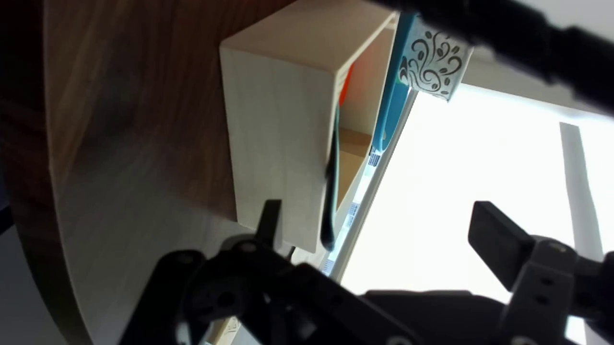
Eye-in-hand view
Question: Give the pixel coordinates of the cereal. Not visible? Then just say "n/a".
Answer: n/a

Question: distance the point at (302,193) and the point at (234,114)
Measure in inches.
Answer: 2.3 inches

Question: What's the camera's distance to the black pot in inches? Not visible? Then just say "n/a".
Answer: n/a

